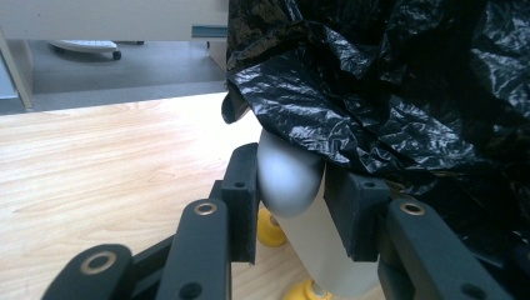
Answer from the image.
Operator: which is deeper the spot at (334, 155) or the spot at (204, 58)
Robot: The spot at (204, 58)
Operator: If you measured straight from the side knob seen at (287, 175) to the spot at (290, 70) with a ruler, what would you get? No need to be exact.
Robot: 3 cm
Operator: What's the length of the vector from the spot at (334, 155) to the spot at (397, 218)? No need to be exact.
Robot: 2 cm
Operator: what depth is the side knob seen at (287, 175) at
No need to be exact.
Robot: 9 cm
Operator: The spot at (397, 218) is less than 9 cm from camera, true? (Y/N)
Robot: Y
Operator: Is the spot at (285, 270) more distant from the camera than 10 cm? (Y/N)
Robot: Y
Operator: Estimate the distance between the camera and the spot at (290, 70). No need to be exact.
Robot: 9 cm
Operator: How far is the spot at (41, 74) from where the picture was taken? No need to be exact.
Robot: 148 cm
